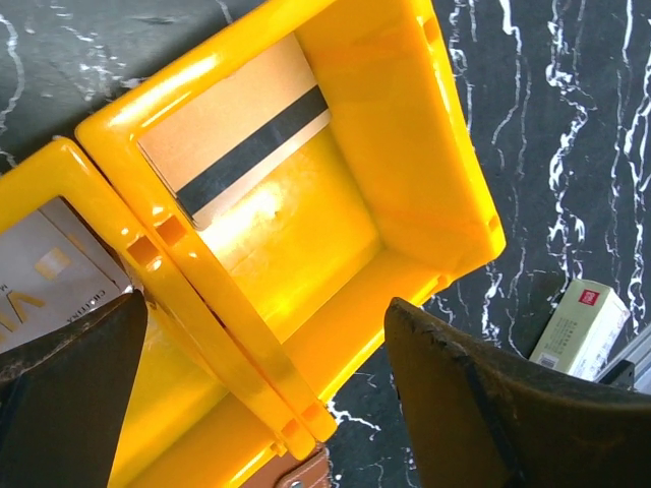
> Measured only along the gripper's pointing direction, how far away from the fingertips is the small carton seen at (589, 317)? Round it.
4 in.
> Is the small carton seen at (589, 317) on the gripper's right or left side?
Right.
